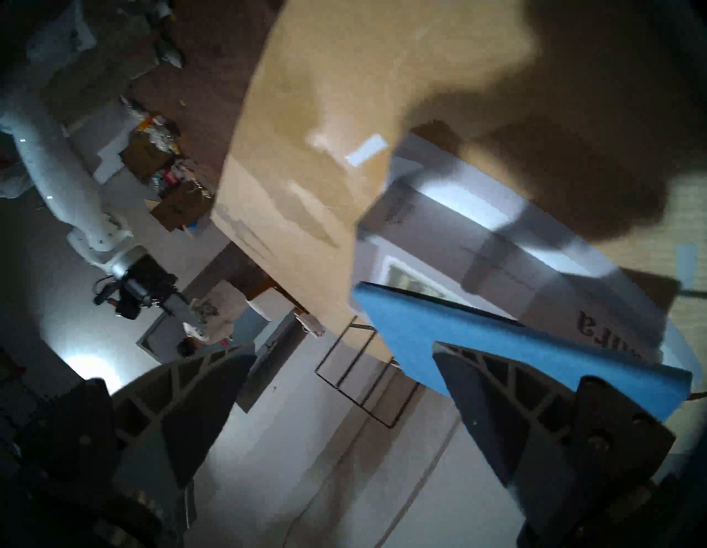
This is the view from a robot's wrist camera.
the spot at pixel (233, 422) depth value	341cm.
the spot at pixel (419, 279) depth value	17cm.
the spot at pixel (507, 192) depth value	15cm.
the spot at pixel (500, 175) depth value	15cm.
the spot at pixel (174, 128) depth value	217cm.
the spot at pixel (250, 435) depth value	291cm.
